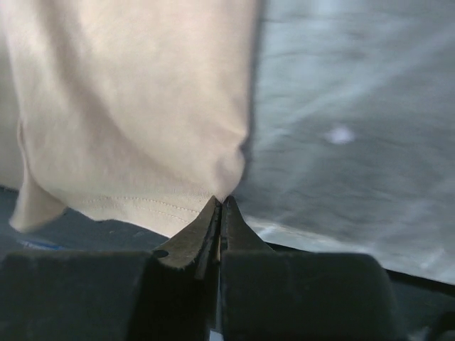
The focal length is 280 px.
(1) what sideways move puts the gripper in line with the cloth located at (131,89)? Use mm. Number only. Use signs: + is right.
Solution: -44
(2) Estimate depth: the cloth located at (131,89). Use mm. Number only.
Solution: 134
